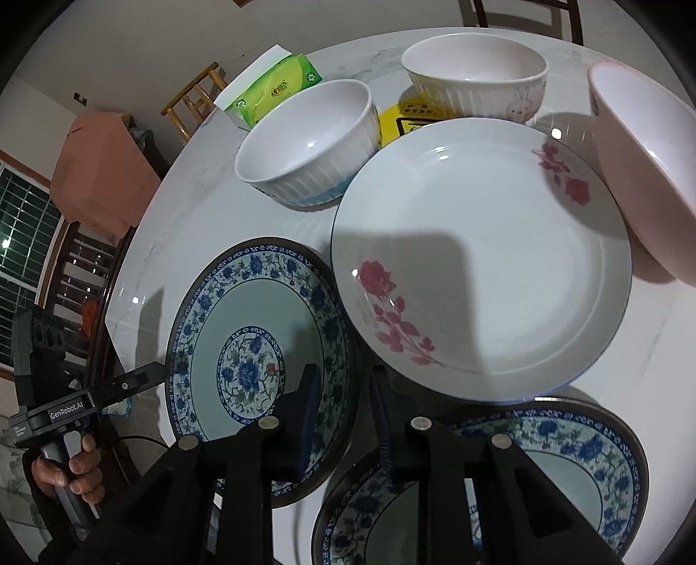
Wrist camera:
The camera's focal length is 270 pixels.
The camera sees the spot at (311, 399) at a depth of 92mm.
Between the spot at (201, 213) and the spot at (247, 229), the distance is 125mm.
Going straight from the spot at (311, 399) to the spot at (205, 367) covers 157mm.
